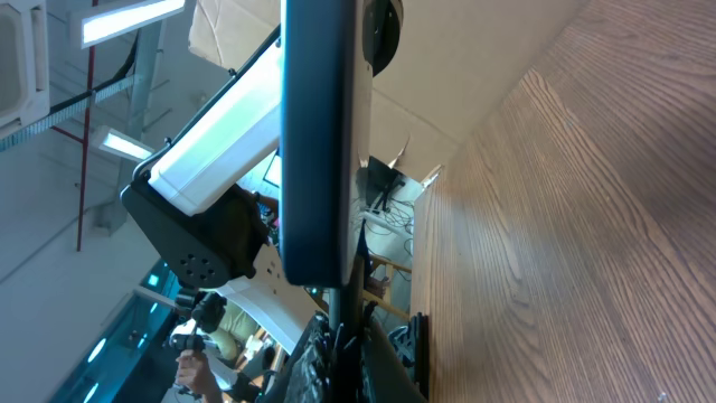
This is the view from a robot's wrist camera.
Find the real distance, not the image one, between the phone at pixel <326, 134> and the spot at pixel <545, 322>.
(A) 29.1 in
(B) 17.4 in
(B) 17.4 in
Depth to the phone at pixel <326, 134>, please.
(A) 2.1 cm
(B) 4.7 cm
(B) 4.7 cm
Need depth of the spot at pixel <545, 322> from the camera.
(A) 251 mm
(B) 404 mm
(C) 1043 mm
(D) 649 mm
(B) 404 mm
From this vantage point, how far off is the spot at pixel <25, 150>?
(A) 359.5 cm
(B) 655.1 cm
(A) 359.5 cm
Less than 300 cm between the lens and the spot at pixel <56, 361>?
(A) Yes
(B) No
(B) No
